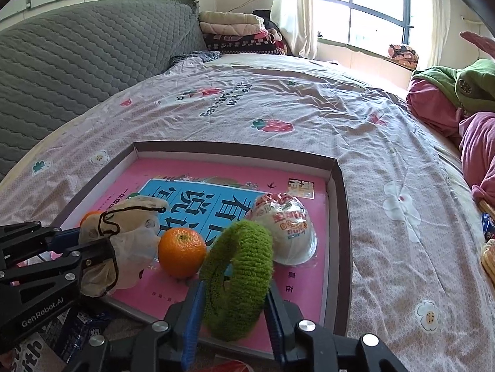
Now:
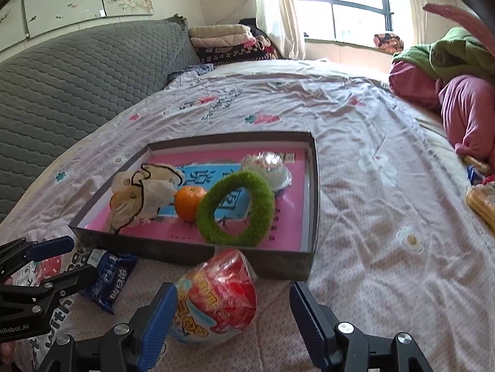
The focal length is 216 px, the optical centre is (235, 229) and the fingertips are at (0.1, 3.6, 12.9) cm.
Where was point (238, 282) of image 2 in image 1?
out of view
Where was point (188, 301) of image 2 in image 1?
out of view
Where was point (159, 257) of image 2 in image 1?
[138, 320]
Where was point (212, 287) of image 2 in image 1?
out of view
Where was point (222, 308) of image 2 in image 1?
out of view
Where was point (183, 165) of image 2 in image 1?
[173, 178]
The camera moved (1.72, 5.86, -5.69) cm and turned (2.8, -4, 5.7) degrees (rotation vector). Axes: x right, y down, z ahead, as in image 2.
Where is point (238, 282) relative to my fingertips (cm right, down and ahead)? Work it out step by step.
In image 1: out of view, so can't triangulate
Depth by eye: about 13.3 cm
Right of the camera = (x - centre x) * depth / focal length = (238 - 235) * 13.3 / 216 = 0.2 cm
Down from the camera = (y - centre y) * depth / focal length = (282 - 229) * 13.3 / 216 = 3.3 cm
From the fingertips = (right, down, depth) - fingertips = (0.2, 3.3, 13.3) - (0.1, 3.6, 12.9) = (0.1, -0.3, 0.4) cm
Between the fingers? yes
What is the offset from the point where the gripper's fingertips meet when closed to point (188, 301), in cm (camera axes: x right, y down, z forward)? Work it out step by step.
In image 1: out of view, so can't triangulate
Depth by eye: about 12.2 cm
Right of the camera: about -2.8 cm
Down from the camera: about 4.3 cm
From the fingertips = (right, down, depth) - fingertips = (-2.8, 4.3, 12.2) - (0.1, 3.6, 12.9) = (-2.9, 0.7, -0.7) cm
Between the fingers? maybe
